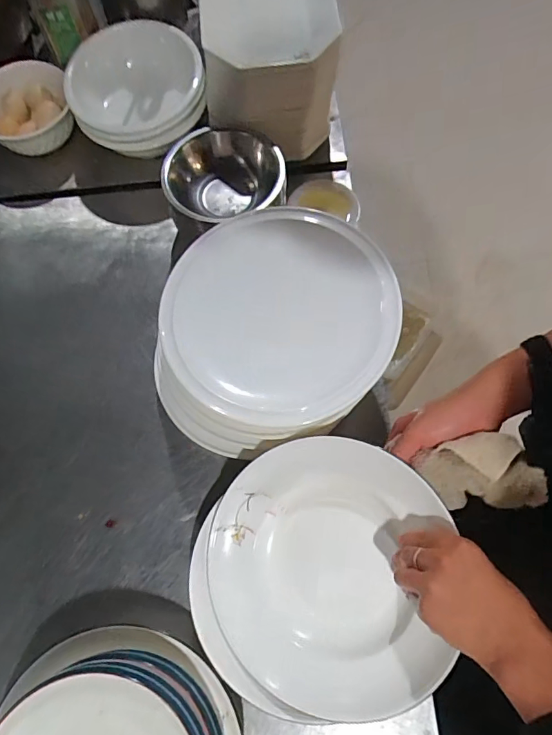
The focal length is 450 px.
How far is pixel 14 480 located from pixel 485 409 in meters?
0.63

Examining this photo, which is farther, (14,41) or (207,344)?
(14,41)

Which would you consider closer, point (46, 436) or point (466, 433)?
point (466, 433)

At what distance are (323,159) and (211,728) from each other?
874mm

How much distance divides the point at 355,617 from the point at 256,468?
20.8cm

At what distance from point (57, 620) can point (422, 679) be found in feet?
1.51

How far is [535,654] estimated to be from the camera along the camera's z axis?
33.4 cm

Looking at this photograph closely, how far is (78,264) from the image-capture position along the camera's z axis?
0.81m

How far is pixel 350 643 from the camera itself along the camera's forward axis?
481 mm

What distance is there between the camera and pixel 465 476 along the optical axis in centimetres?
44.0

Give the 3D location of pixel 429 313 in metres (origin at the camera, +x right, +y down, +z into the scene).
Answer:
(0.538, -0.181, 1.610)

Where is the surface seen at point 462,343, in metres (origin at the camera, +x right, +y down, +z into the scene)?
(0.654, -0.078, 1.601)

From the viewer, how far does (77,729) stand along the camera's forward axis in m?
0.43

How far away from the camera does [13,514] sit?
63.1 cm

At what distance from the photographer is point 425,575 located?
40.2 cm

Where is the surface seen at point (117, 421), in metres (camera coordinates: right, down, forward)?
(-0.237, 0.083, 0.671)

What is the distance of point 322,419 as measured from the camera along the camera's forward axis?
52.9 cm

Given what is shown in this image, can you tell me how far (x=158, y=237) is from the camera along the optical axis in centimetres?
80.2

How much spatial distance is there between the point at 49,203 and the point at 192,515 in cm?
61.5

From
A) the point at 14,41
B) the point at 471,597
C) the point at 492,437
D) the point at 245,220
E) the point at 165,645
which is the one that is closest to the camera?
the point at 471,597

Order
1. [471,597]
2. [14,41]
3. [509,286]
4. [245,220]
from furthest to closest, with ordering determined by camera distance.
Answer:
[509,286] → [14,41] → [245,220] → [471,597]

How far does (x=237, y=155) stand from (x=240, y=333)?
32.4cm
